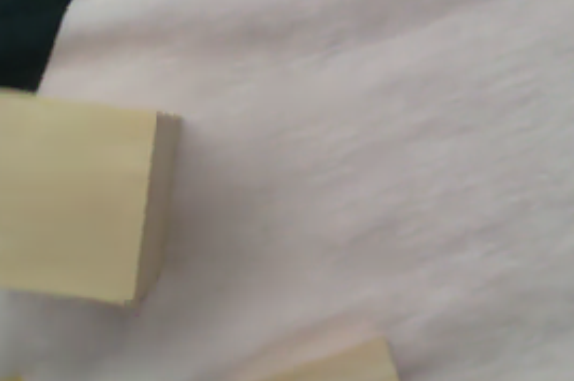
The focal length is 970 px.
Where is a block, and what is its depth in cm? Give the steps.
Position in the image: (61, 170)
Opposite edges: (46, 292), (71, 101)
Span in pixels = √((71 − 46)² + (292 − 101)²) = 193 px
Real span ≈ 5.8 cm
Distance = focal length × real span / span in pixels = 970 × 5.8 / 193 = 29.2 cm
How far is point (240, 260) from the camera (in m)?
0.350
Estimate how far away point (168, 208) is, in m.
0.345
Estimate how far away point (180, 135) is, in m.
0.349
